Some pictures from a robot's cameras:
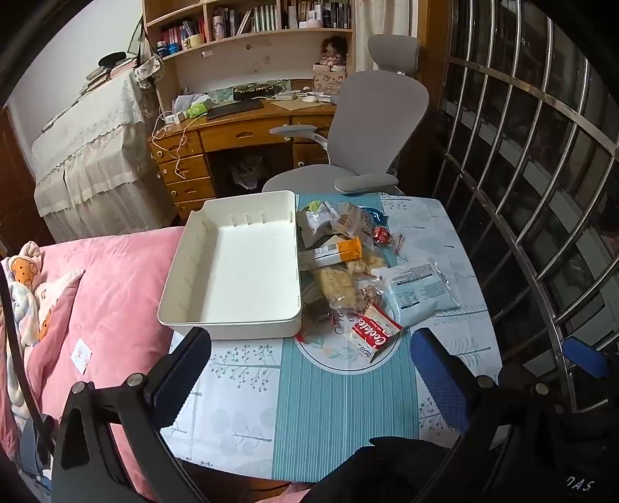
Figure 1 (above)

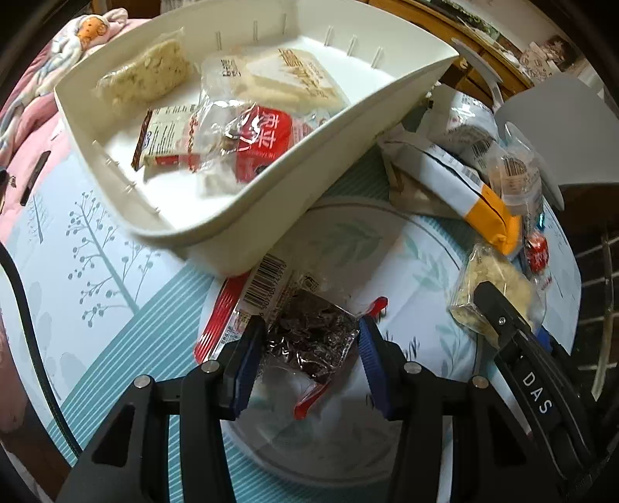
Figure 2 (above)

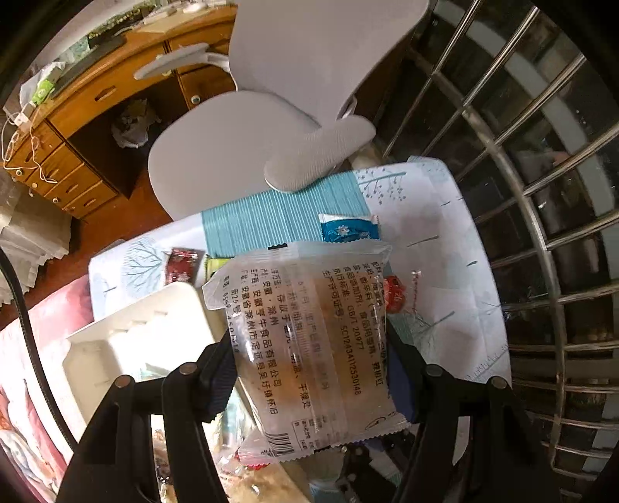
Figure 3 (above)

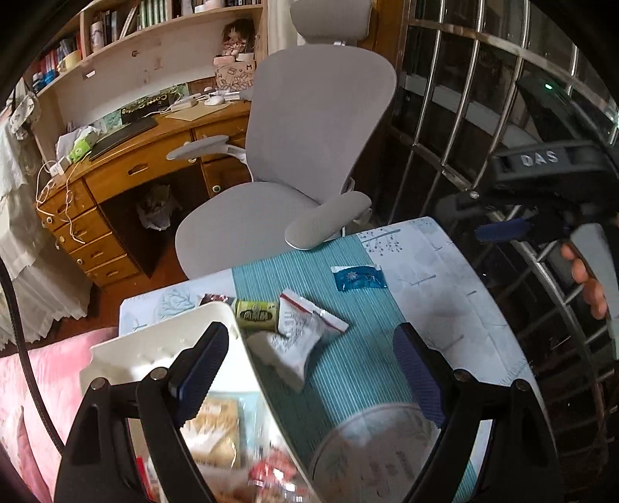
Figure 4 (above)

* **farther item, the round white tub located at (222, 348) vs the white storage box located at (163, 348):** white storage box
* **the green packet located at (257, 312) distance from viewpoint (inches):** 12.5
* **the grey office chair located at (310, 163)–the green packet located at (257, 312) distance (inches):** 18.3
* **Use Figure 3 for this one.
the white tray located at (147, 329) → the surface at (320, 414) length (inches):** 11.1
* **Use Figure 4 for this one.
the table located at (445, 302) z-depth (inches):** 13.7
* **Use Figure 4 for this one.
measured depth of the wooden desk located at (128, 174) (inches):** 26.1
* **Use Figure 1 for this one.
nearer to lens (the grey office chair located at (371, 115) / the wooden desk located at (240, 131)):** grey office chair
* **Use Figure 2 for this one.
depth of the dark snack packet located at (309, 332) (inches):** 4.7
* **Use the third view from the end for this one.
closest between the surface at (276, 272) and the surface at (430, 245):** surface at (276, 272)
